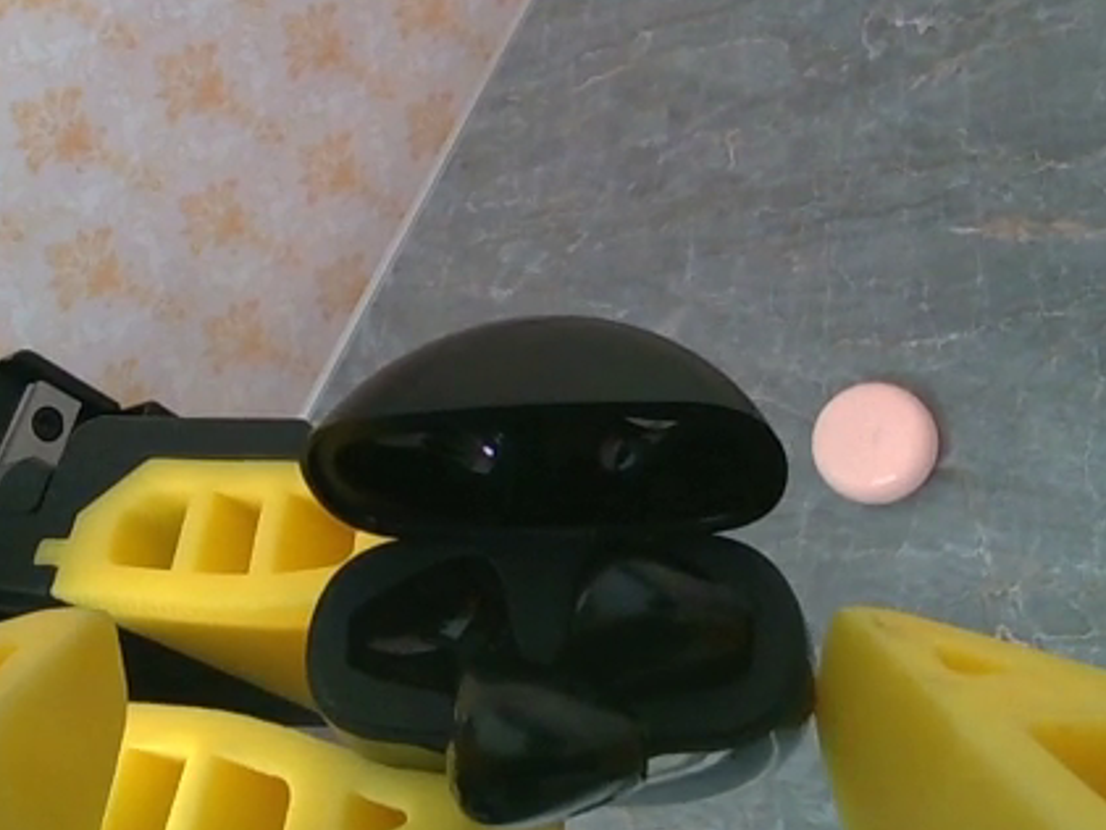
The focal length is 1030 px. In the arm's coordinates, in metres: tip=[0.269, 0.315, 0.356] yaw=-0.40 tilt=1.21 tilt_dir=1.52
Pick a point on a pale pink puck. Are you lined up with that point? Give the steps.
Pale pink puck: at (878, 434)
Spot straight below the gripper: (474, 654)
Error right in the image ≈ -0.063 m (as if seen from straight overhead; perspective puts the point's pixel right of the landing spot)
Error up in the image ≈ 0.158 m
Image right, in the arm's axes = (cos(yaw), sin(yaw)) = (cos(-0.40), sin(-0.40)) = (0.921, -0.389)
Image up, in the arm's axes = (-sin(yaw), cos(yaw)) = (0.389, 0.921)
Move = error right × image right + error up × image up = -0.063 × (0.921, -0.389) + 0.158 × (0.389, 0.921) = (0.003, 0.170) m
Goal = tip + move = (0.269, 0.315) + (0.003, 0.170) = (0.272, 0.485) m
Length of the move = √(0.003² + 0.170²) = 0.170 m
Lined up (within 0.02 m)? 0.170 ≥ 0.02, so no
